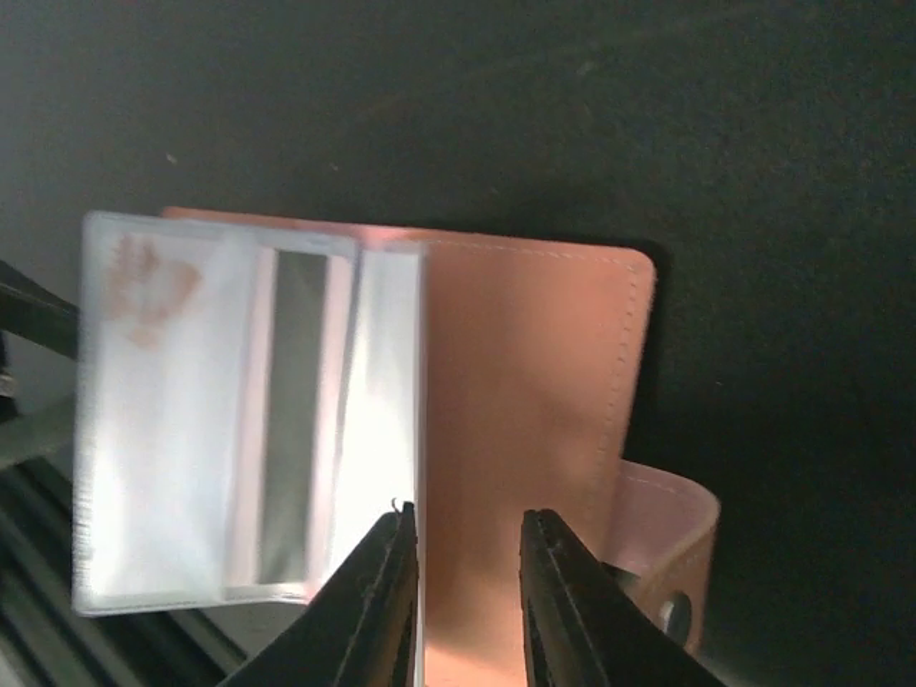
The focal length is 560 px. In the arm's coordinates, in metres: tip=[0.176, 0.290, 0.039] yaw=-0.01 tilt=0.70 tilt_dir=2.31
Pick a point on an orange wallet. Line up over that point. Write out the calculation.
Orange wallet: pixel (536, 322)
Where the gripper would land: (538, 501)
Error right in the picture ≈ 0.001 m
Error up in the picture ≈ 0.039 m
Picture right, in the arm's axes = (cos(yaw), sin(yaw)) = (cos(-0.01), sin(-0.01)) = (1.000, -0.010)
Picture up, in the arm's axes = (-sin(yaw), cos(yaw)) = (0.010, 1.000)
Move = error right × picture right + error up × picture up = 0.001 × (1.000, -0.010) + 0.039 × (0.010, 1.000) = (0.001, 0.039) m
Target = tip + move = (0.176, 0.290) + (0.001, 0.039) = (0.177, 0.329) m
Distance to move = √(0.001² + 0.039²) = 0.039 m
Lined up before moving (within 0.02 m)? 0.039 ≥ 0.02, so no
